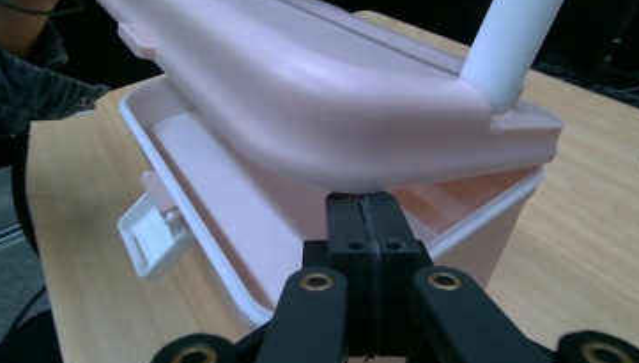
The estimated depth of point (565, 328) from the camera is 25.5 centimeters.
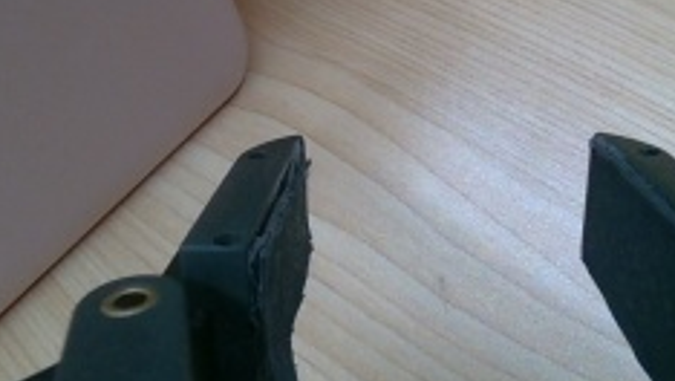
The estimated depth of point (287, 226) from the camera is 8.6 centimeters.
